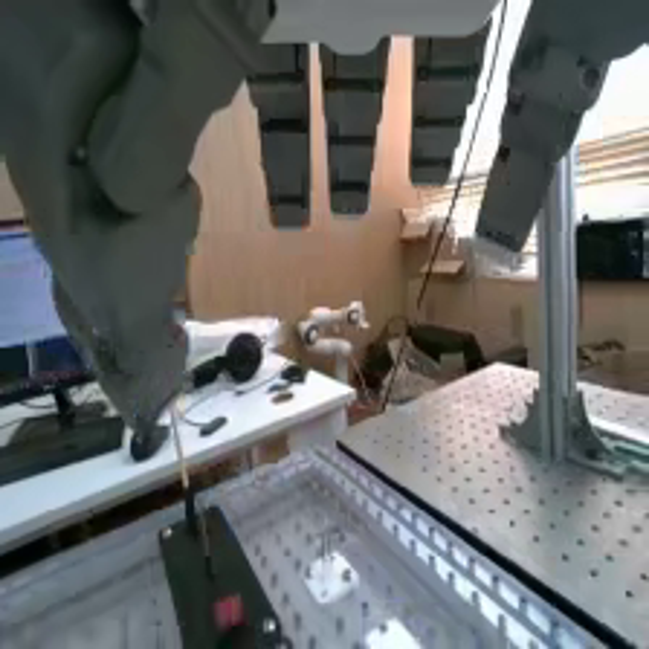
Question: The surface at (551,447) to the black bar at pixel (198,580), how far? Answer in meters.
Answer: Looks like 0.414 m.

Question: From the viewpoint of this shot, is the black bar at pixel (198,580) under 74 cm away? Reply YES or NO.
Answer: YES

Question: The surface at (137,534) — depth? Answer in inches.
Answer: 17.6 in, roughly.

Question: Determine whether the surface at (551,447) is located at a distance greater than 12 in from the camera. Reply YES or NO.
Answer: YES

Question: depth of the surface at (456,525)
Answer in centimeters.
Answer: Somewhere near 39.7 cm.

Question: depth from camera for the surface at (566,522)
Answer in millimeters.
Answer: The camera is 375 mm from the surface at (566,522).

